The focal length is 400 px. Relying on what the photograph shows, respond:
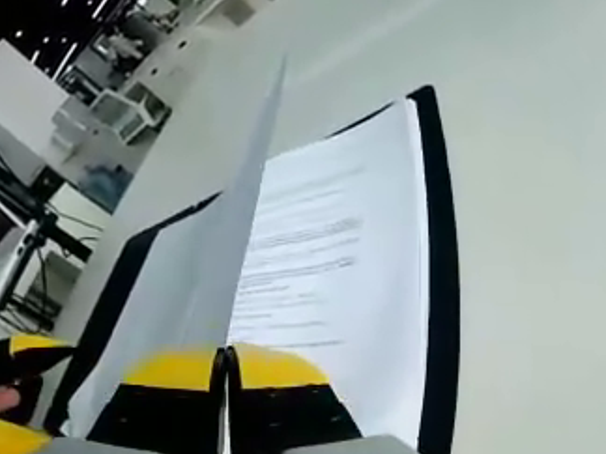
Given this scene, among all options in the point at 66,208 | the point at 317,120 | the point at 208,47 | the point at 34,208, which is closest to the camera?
the point at 317,120

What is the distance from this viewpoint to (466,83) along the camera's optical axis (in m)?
0.262

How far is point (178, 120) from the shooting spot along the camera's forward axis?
842 millimetres

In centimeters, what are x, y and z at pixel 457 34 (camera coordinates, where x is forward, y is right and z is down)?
(30.0, 14.4, -16.0)

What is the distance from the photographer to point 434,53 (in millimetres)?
310

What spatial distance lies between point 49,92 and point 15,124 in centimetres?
63.7

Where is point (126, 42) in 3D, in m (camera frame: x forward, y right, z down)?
(4.247, -2.190, -2.358)

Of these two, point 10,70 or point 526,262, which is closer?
point 526,262

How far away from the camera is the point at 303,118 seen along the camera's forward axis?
0.409 m

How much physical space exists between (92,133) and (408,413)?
3913 mm

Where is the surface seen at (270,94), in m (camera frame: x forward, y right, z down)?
(0.492, -0.039, -0.172)

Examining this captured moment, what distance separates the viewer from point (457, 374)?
0.527 feet

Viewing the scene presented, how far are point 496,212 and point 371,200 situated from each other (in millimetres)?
88

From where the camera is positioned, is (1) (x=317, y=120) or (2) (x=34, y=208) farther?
(2) (x=34, y=208)

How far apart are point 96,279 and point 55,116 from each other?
11.958 feet

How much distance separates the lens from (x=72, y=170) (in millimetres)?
3754

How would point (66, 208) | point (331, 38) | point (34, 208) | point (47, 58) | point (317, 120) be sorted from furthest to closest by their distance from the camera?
point (47, 58) → point (66, 208) → point (34, 208) → point (331, 38) → point (317, 120)

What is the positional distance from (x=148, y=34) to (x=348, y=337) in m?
5.056

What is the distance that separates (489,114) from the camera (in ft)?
0.762

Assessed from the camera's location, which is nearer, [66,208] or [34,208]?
[34,208]

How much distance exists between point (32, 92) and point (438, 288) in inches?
195.97

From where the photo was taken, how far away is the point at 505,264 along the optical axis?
0.574ft

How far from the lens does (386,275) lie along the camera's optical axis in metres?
0.213
